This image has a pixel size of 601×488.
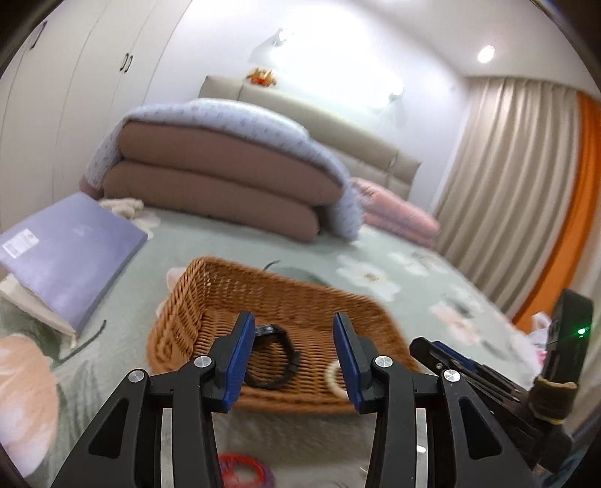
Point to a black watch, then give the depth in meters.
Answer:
(272, 355), 0.238 meters

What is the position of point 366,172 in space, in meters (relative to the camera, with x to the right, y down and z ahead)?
(0.562, -0.684, 1.719)

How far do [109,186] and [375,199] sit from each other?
4.002ft

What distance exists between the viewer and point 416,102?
1611 millimetres

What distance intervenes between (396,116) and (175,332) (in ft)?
7.363

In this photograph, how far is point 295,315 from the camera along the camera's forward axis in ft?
1.054

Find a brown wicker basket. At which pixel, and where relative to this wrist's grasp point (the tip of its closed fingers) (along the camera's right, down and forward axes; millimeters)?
(210, 300), offset (-113, 23, 161)

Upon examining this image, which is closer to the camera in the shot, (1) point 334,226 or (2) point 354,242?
(1) point 334,226

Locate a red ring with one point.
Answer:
(240, 469)

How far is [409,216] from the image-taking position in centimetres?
128.5

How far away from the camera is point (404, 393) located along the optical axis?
0.197 feet

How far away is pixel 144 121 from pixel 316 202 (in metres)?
0.525

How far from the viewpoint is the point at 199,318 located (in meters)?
0.257

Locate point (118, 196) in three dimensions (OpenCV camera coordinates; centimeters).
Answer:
(-44.8, -15.2, 44.4)

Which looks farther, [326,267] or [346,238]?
[346,238]

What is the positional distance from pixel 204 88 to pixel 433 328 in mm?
1832

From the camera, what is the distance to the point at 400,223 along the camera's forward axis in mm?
1302

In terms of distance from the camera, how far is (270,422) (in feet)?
0.604

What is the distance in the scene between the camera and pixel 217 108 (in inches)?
18.42

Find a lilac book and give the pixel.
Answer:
[71, 252]

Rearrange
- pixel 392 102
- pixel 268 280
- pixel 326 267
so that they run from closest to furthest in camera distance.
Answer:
pixel 268 280 → pixel 326 267 → pixel 392 102
